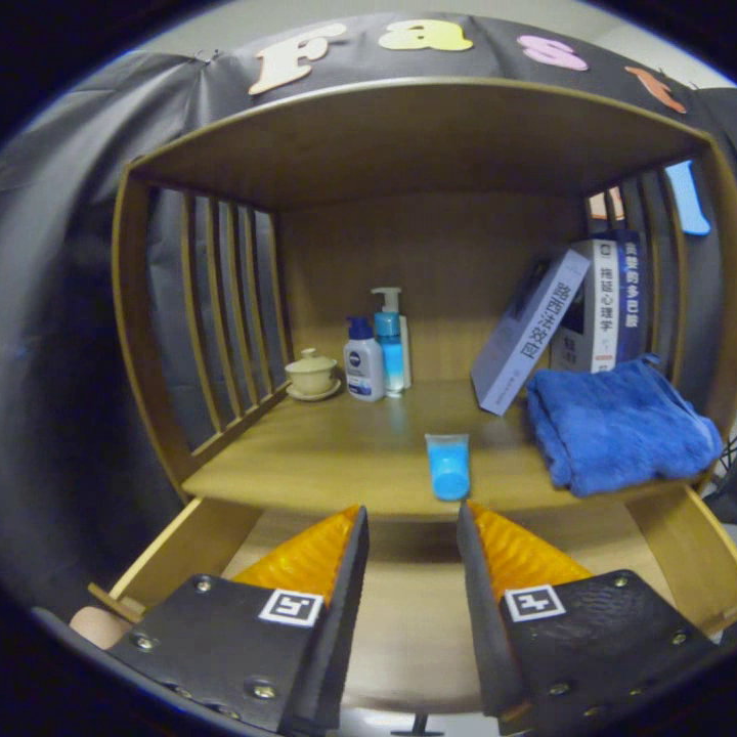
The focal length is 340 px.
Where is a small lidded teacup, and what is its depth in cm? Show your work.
Position in the image: (312, 374)
Edge pixels: (287, 379), (338, 369)
Size in the image = sqrt((338 - 287)^2 + (379 - 369)^2) = 52 px
Actual size ≈ 8.3 cm
Depth = focal length * actual size / size in the image = 340 * 8.3 / 52 = 54.3 cm
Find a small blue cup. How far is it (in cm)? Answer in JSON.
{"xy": [448, 466], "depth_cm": 26.3}
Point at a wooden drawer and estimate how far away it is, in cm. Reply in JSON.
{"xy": [192, 543], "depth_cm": 25.3}
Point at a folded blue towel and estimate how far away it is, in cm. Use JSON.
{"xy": [617, 430], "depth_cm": 24.3}
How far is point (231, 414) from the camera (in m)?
0.405
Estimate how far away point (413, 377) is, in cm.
59.4
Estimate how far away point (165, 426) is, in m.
0.270
